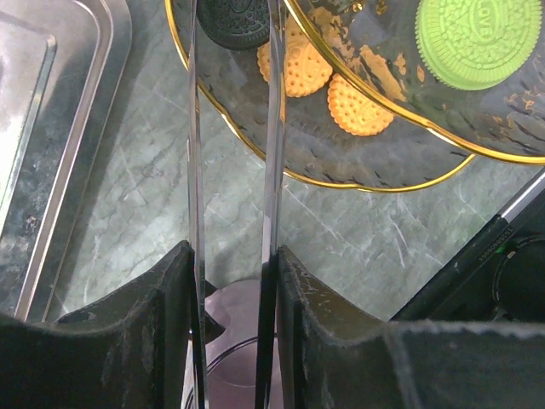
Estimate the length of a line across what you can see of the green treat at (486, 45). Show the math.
Actual size: about 4.3 cm
Endpoints: (417, 45), (535, 45)
Size in the image = 535 - 417 = 118 px
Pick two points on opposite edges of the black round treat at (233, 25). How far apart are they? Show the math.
Actual size: about 3.4 cm
Endpoints: (200, 25), (268, 25)
Size in the image = 268 - 200 = 68 px
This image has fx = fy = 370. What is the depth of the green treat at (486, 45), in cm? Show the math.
Distance from the camera = focal length * actual size / size in the image = 370 * 4.3 / 118 = 13.5 cm
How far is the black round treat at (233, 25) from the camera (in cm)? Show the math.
Distance from the camera = focal length * actual size / size in the image = 370 * 3.4 / 68 = 18.5 cm
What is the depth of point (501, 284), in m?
0.267
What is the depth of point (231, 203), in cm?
24.4
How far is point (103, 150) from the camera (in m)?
0.227
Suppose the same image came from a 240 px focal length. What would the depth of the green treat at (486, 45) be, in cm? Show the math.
Distance from the camera = focal length * actual size / size in the image = 240 * 4.3 / 118 = 8.7 cm
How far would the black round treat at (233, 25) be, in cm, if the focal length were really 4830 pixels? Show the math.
Distance from the camera = focal length * actual size / size in the image = 4830 * 3.4 / 68 = 241.5 cm
